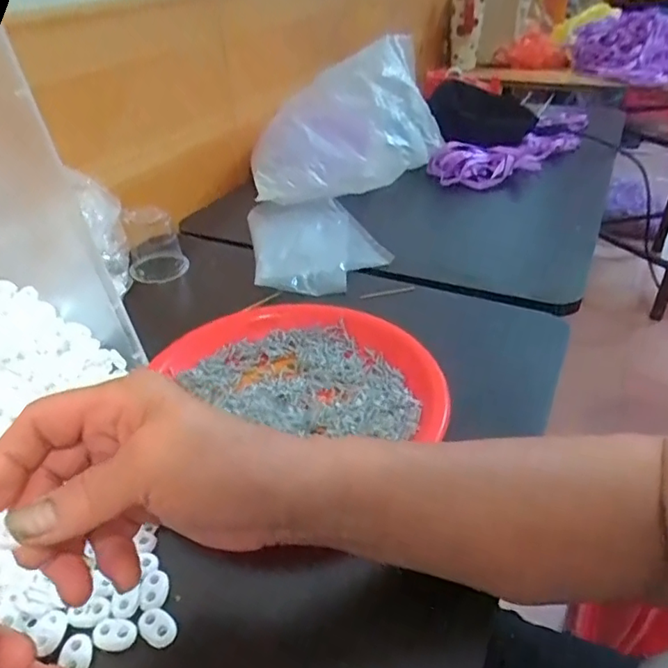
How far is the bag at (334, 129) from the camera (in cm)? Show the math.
Endpoints: (251, 168), (432, 113)
True size ≈ 25.3 cm
Size in pixels = √((432 - 251)² + (168 - 113)²) = 189 px
Focal length ≈ 560 px
Depth = focal length × true size / size in pixels = 560 × 25.3 / 189 = 75.0 cm
